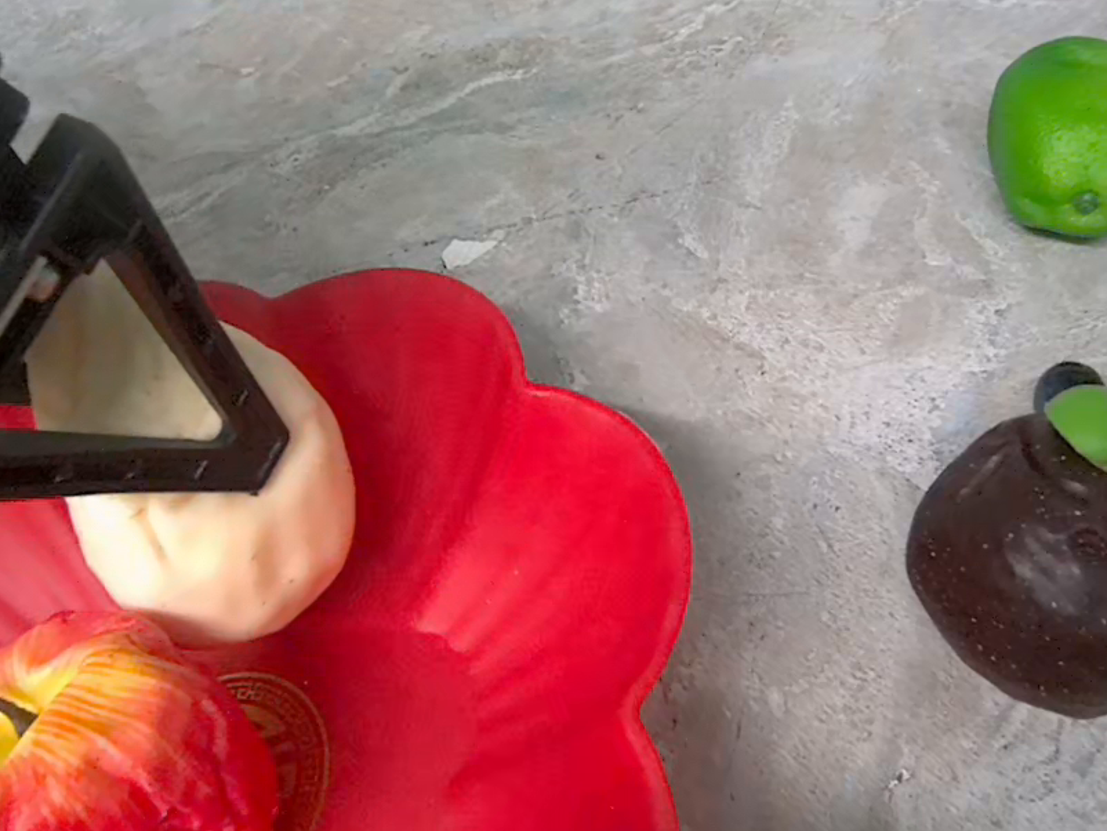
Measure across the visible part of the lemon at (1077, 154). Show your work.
Actual size ≈ 6.0 cm
Edges: (1049, 41), (1098, 237)
Size in pixels = √((1098 − 1049)² + (237 − 41)²) = 202 px
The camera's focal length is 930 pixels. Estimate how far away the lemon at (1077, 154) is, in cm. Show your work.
Distance = focal length × actual size / size in pixels = 930 × 6.0 / 202 = 27.6 cm
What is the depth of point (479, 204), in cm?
36.3
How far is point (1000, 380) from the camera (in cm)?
27.5
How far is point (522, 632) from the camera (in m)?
0.233
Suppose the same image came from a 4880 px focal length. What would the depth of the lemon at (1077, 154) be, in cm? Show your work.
Distance = focal length × actual size / size in pixels = 4880 × 6.0 / 202 = 145.0 cm
